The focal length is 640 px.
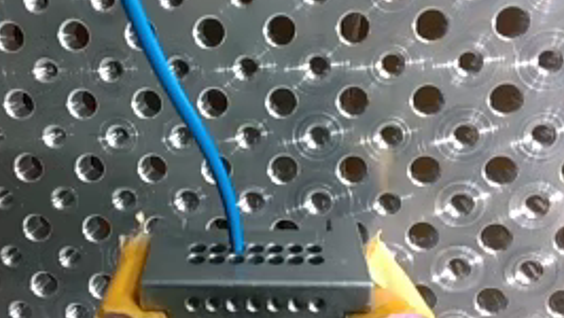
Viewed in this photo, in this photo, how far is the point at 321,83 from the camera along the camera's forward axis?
180 mm

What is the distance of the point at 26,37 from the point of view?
18.5 centimetres

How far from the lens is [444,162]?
0.183 meters

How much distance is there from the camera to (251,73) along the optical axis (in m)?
0.184

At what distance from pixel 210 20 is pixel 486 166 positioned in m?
0.088

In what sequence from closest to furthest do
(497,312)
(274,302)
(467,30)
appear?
(274,302) → (467,30) → (497,312)

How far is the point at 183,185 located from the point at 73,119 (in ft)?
0.127

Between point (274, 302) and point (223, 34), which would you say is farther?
point (223, 34)

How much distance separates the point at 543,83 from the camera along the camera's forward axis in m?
0.175

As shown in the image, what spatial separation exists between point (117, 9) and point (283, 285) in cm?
10.5

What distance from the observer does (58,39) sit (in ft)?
0.604

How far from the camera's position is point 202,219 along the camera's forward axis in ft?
0.639

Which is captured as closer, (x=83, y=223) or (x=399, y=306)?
(x=399, y=306)

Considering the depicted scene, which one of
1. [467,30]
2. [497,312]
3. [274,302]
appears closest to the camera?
[274,302]

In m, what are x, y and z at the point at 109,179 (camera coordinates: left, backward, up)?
(0.053, -0.194, -0.006)

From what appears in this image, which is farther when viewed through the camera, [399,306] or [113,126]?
[113,126]

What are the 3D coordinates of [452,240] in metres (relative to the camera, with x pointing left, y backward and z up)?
(-0.050, -0.189, -0.024)

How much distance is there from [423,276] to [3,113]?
0.137 metres

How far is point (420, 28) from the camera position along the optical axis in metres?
0.175

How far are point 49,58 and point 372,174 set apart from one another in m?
0.101

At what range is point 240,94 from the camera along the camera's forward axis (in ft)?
0.602

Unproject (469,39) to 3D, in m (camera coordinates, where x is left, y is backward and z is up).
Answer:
(-0.050, -0.173, 0.032)

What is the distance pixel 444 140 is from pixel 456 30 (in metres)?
0.030
